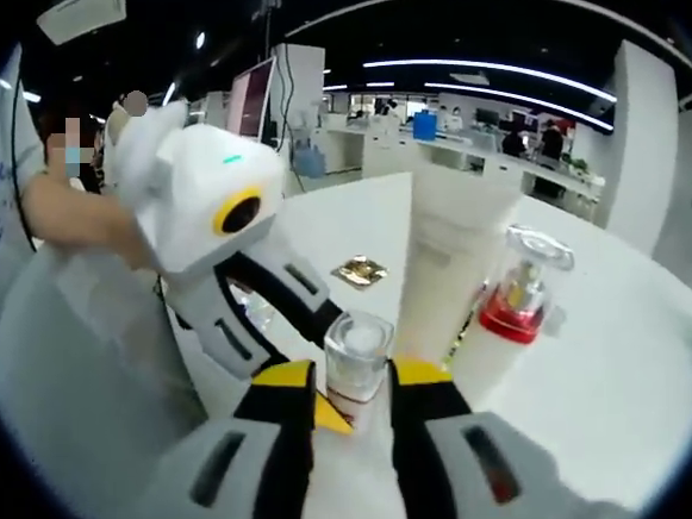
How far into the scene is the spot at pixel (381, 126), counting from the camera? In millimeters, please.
Its depth is about 2757 mm.
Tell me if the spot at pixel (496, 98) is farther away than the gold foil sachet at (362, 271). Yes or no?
yes
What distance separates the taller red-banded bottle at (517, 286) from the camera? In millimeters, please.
It's about 101 mm away.
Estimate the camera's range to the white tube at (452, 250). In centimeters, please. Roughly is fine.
Looks like 12 cm.
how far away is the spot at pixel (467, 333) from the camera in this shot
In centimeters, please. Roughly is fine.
It's 12 cm away.
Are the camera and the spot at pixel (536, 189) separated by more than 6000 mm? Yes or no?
no
